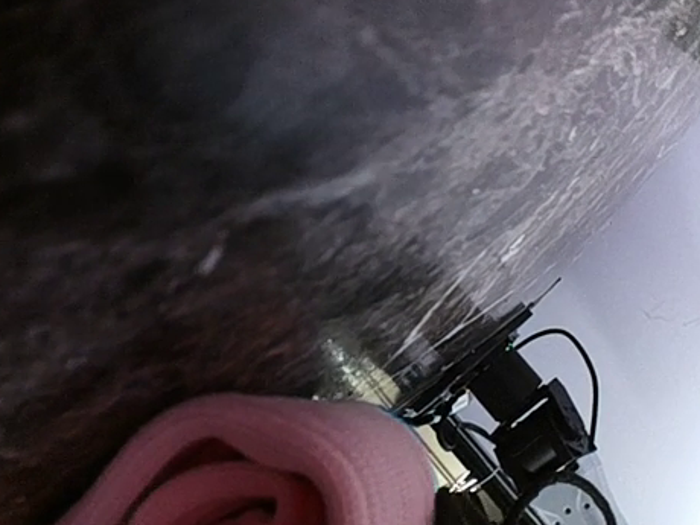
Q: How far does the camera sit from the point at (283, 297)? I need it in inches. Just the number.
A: 2.5
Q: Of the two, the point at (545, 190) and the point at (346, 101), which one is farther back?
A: point at (545, 190)
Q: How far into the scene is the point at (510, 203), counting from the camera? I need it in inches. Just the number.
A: 4.2
